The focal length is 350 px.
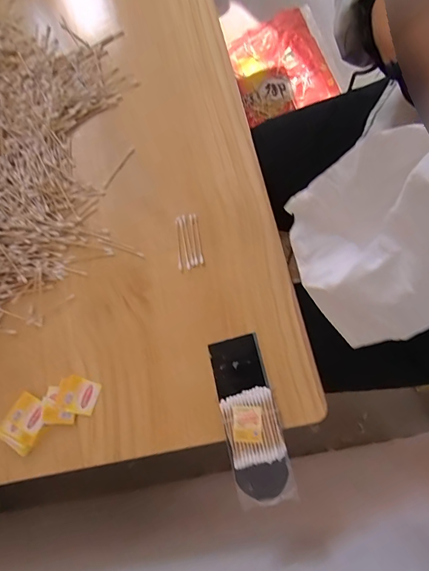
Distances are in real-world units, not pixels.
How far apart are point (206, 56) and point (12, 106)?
1.011 feet

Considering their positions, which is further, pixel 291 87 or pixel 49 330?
pixel 291 87

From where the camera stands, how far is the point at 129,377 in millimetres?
429

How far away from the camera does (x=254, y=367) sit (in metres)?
0.417

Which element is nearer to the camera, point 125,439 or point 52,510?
point 125,439

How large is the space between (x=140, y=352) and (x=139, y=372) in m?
0.025

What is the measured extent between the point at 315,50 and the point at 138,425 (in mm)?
1282

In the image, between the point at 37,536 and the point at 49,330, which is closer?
the point at 49,330

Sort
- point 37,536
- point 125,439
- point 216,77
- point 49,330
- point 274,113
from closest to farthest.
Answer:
point 125,439 → point 49,330 → point 216,77 → point 37,536 → point 274,113

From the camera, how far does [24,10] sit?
62.9 centimetres

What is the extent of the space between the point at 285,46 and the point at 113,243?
1088 millimetres

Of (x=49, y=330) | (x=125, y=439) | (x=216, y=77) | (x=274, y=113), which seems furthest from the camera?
(x=274, y=113)

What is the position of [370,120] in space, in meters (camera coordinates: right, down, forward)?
(0.176, -0.185, 0.423)

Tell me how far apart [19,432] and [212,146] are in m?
0.456

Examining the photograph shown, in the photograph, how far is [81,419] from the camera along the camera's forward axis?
416 millimetres

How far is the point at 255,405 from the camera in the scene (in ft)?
1.290

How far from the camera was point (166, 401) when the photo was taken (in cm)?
42.4

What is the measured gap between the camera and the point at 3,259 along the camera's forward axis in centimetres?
46.9

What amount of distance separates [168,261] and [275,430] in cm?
24.4

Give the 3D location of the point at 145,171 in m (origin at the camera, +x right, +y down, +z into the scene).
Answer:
(-0.100, -0.162, 0.518)

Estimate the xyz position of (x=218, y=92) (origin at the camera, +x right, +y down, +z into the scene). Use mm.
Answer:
(5, -284, 547)

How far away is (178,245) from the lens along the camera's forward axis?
471 mm

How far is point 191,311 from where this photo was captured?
17.75 inches
